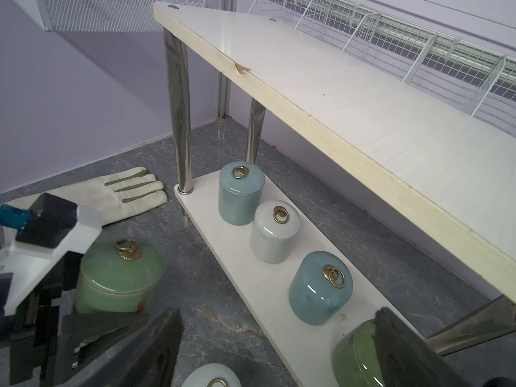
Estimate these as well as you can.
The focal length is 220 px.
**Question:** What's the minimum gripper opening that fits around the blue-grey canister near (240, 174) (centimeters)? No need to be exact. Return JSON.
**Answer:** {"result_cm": 7}

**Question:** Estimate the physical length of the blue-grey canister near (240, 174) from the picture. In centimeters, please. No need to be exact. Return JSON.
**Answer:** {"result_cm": 11}

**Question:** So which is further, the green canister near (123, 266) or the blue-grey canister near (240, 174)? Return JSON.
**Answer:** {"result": "blue-grey canister"}

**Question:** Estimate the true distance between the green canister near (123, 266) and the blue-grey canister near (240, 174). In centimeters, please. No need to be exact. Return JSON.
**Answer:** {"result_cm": 21}

